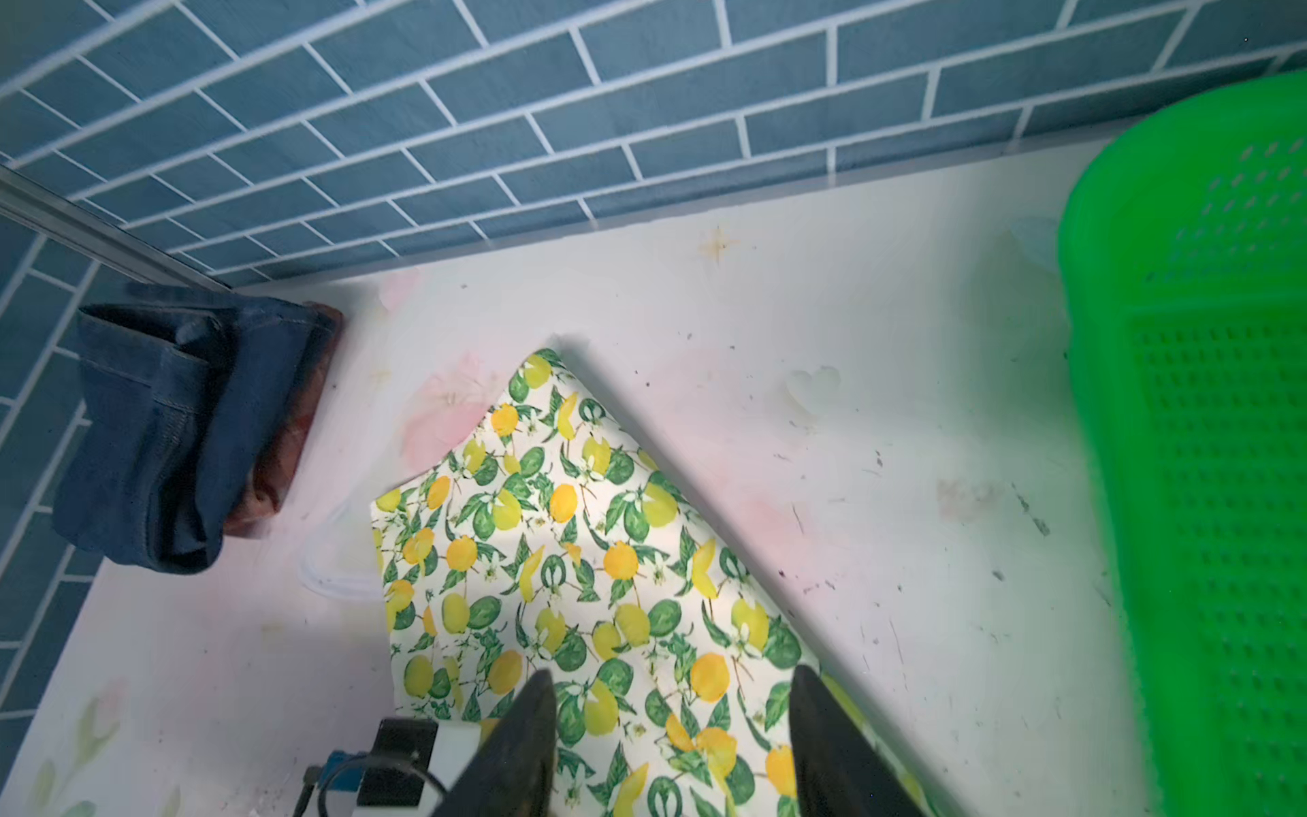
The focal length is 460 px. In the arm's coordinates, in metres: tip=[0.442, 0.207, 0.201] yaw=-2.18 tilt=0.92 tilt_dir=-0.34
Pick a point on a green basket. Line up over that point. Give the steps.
Green basket: at (1182, 242)
Where the gripper would land: (765, 655)
Offset right in the picture: about 0.217 m
Offset up in the picture: about 0.170 m
Picture right, in the arm's axes = (cos(yaw), sin(yaw)) = (cos(-2.18), sin(-2.18)) = (-0.572, -0.820)
Picture up, in the arm's axes = (-sin(yaw), cos(yaw)) = (0.820, -0.572)
Move = offset right * picture right + offset up * picture up = 0.217 * (-0.572, -0.820) + 0.170 * (0.820, -0.572) = (0.015, -0.275) m
New position = tip + move = (0.442, 0.207) + (0.015, -0.275) = (0.457, -0.068) m
Distance to move = sqrt(0.015^2 + (-0.275)^2) = 0.275 m
Lined up before the move (within 0.02 m)? 0.275 >= 0.02, so no
